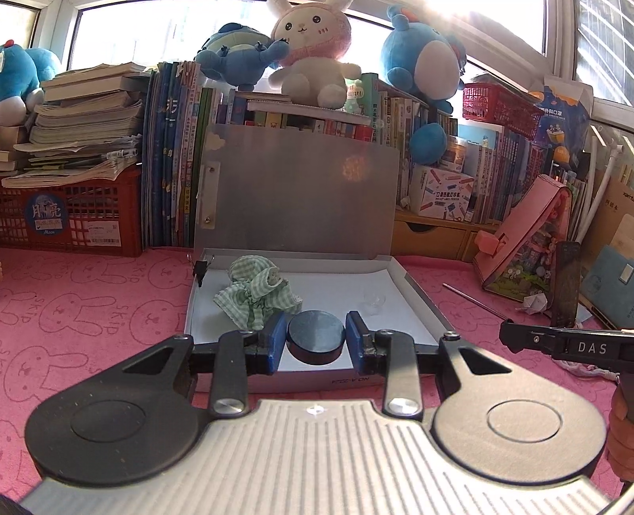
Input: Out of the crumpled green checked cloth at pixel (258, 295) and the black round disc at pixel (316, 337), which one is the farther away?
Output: the crumpled green checked cloth
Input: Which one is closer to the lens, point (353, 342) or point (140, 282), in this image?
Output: point (353, 342)
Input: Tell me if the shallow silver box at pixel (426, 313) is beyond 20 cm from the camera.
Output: yes
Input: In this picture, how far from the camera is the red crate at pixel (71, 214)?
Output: 35.3 cm
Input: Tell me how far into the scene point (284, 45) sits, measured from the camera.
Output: 39.2 cm
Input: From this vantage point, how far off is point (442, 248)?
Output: 57.0 cm
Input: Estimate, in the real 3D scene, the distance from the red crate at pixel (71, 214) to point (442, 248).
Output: 68.8 cm
